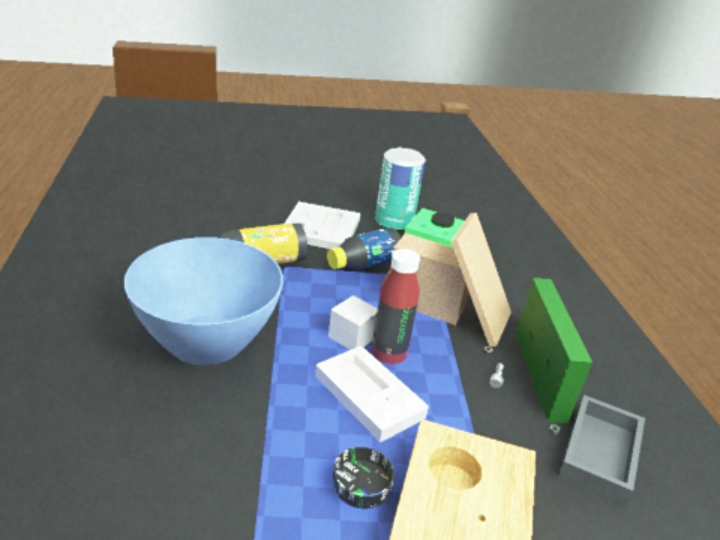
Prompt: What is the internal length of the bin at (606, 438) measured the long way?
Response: 10.1 cm.

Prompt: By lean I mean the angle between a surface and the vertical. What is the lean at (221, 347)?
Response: 26°.

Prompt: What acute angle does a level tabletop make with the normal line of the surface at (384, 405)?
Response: 89°.

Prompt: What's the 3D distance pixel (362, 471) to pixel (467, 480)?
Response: 10.3 cm.

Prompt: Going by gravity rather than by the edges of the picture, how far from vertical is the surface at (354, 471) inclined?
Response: 90°.

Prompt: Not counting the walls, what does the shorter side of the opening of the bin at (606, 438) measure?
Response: 5.3 cm.

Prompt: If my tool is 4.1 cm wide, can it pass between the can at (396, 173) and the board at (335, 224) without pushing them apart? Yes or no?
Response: No.

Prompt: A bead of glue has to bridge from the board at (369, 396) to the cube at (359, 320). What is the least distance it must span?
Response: 0.9 cm.

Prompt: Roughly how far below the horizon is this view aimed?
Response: 32°.

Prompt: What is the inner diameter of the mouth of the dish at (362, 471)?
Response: 5.6 cm.

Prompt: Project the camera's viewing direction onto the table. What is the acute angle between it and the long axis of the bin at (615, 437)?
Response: 22°.

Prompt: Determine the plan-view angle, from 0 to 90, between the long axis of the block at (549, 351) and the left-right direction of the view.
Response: 89°.

